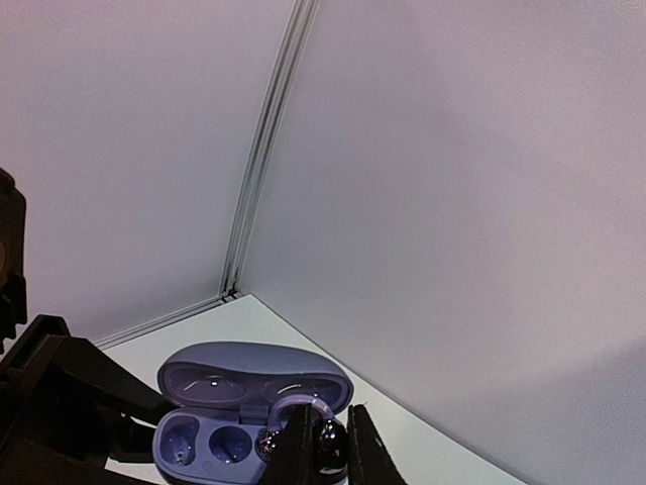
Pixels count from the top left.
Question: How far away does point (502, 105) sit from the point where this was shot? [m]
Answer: 0.429m

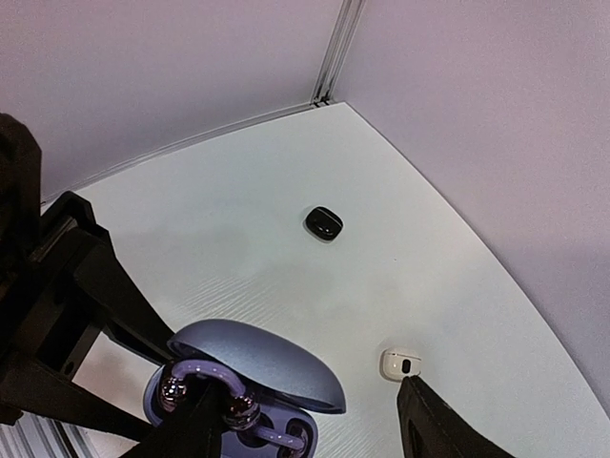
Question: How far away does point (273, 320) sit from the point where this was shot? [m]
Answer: 0.400m

